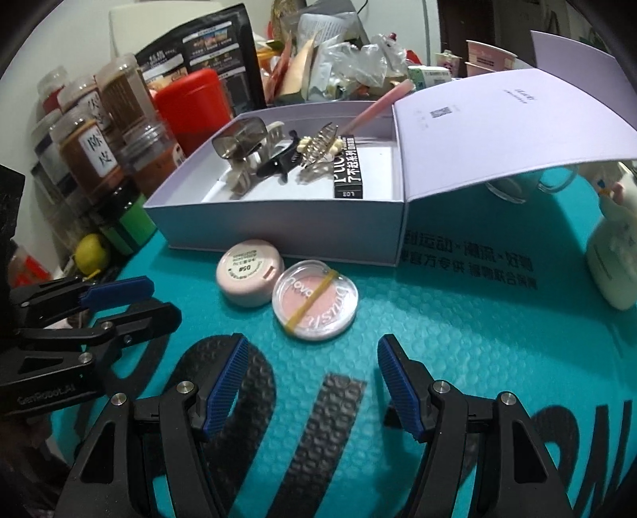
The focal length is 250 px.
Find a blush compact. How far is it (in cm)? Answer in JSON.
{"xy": [315, 301], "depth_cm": 15.0}
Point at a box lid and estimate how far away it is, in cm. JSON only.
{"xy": [489, 126], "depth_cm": 11.2}
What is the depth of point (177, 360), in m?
0.15
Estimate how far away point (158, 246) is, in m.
0.23
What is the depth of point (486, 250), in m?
0.16
